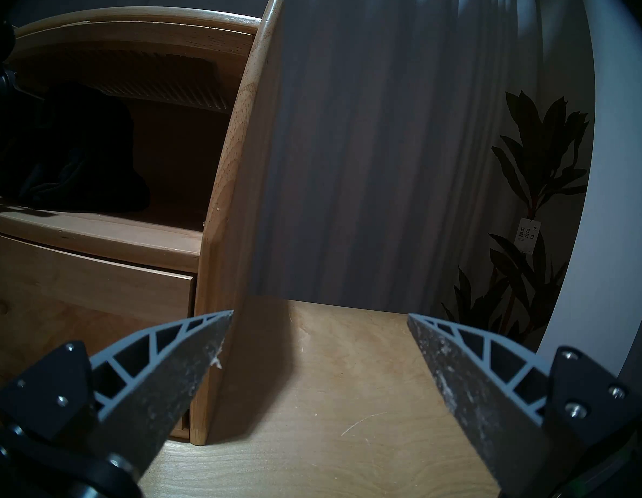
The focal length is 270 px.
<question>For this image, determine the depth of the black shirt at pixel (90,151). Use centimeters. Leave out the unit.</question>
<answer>21.3</answer>
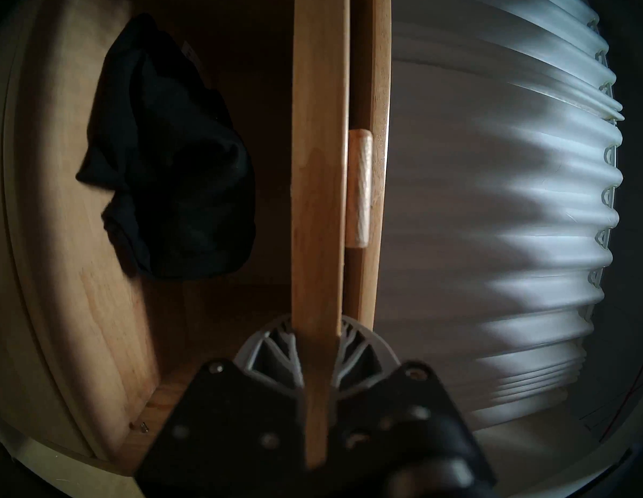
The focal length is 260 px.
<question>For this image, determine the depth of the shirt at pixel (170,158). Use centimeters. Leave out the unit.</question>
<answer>16.4</answer>
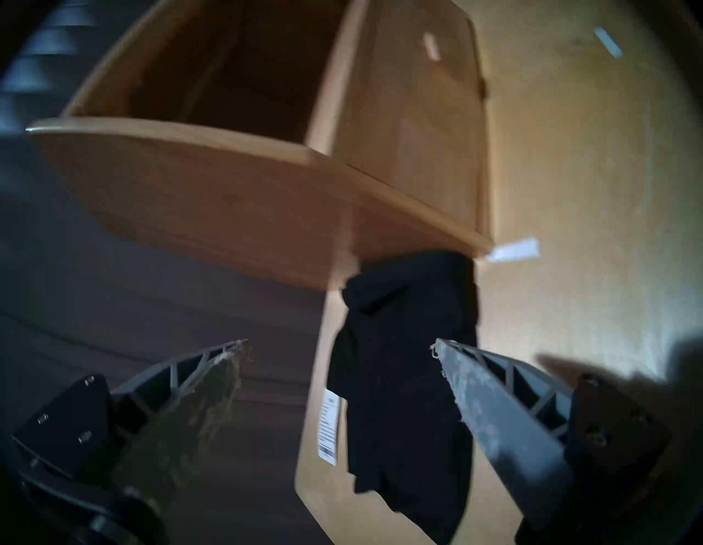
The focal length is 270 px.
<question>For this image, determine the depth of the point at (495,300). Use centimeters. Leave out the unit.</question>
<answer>22.1</answer>
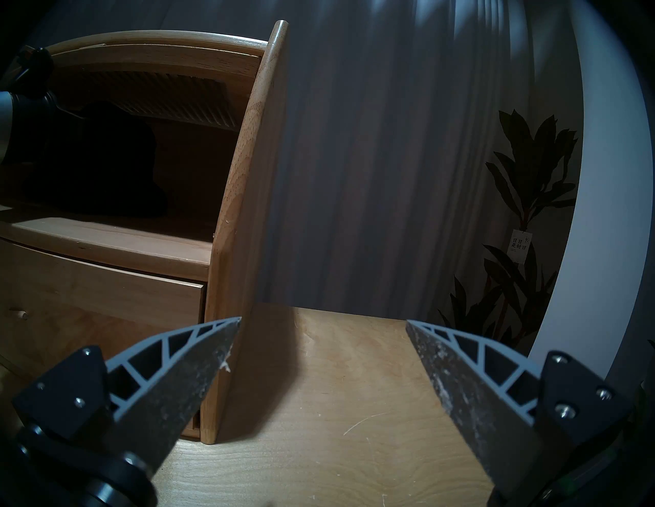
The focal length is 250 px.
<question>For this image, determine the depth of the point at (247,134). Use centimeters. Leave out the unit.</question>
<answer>18.1</answer>
